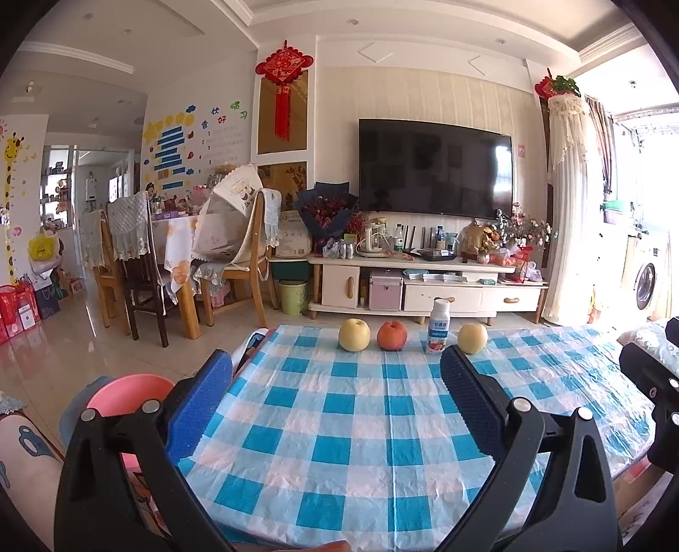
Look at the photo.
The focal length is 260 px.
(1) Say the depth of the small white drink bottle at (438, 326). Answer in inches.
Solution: Somewhere near 22.5 in.
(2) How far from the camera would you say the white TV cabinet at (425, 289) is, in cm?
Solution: The depth is 163.5 cm.
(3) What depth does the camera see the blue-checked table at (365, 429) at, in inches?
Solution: I'd say 14.8 in.
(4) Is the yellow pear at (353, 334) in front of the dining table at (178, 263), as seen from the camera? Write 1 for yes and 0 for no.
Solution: 1
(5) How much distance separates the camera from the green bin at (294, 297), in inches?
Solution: The camera is 72.9 in from the green bin at (294, 297).
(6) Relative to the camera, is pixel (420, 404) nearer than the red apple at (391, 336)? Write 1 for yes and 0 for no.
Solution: 1
